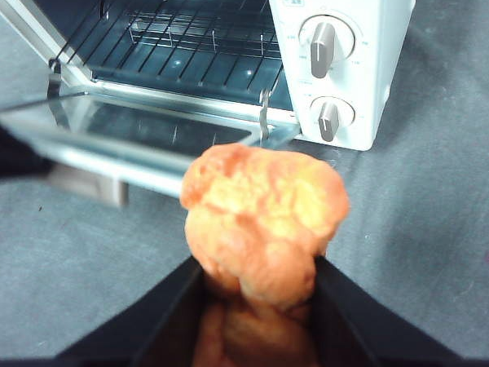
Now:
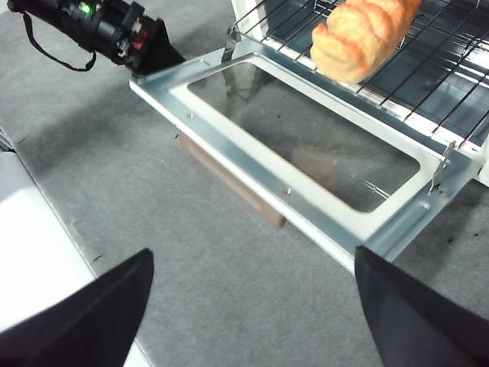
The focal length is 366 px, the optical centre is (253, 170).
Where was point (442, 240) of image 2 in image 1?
hidden
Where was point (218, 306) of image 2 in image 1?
hidden
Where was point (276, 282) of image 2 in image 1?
hidden
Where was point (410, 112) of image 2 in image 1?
[232, 103]
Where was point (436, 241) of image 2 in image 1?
hidden
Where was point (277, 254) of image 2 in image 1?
hidden
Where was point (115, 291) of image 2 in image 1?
on the gripper
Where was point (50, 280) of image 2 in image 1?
out of view
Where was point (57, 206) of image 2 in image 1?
out of view
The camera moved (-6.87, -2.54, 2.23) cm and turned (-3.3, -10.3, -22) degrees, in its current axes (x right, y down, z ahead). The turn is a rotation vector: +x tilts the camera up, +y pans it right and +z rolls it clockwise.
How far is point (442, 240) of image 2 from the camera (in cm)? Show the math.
In image 1: hidden, so can't triangulate
Depth ≈ 32.6 cm
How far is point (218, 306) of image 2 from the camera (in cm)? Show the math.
In image 1: hidden, so can't triangulate
Depth ≈ 33.1 cm
